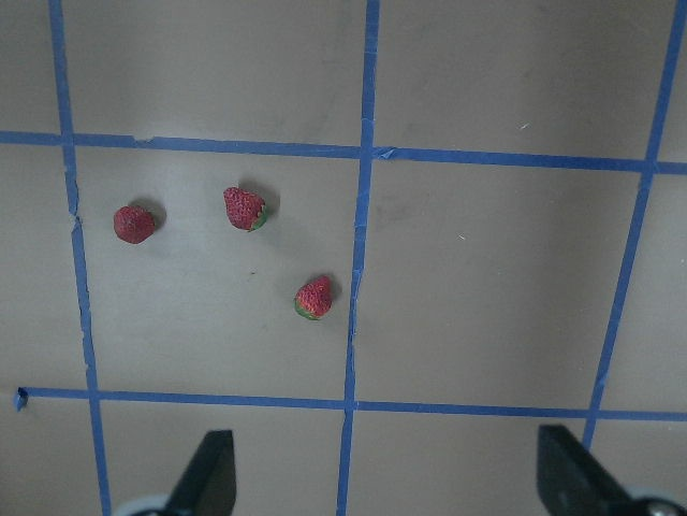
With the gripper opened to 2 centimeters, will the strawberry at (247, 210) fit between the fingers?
no
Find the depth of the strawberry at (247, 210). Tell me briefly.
Depth: 39.2 centimeters.
